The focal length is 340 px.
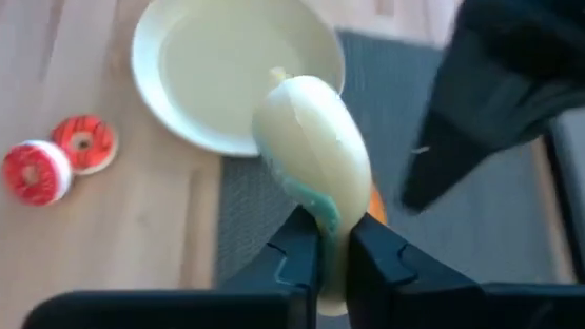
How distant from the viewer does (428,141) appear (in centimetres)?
11.9

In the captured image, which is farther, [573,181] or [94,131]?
[573,181]

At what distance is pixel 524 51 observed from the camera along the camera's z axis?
0.10 metres

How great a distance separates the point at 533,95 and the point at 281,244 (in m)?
0.09

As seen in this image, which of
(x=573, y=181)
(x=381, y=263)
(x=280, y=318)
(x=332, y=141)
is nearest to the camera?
(x=280, y=318)

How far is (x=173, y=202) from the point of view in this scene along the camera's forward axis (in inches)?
11.63

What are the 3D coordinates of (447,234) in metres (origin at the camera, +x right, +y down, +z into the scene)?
(0.157, 0.071, 0.343)

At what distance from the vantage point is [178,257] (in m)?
0.28

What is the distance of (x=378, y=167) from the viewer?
34.8 centimetres

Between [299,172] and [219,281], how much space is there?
0.23 m

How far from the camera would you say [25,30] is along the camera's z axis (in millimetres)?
312

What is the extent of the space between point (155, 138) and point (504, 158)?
14.74 inches

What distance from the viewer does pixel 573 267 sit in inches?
14.28

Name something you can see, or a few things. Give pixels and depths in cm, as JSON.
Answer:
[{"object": "yellow plate", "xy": [234, 62], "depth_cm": 34.1}]

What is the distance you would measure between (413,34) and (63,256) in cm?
42.2

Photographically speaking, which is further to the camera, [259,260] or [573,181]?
[573,181]

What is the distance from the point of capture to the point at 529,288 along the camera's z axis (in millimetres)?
35

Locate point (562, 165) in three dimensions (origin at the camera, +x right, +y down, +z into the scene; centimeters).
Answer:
(31.5, 0.1, 38.8)
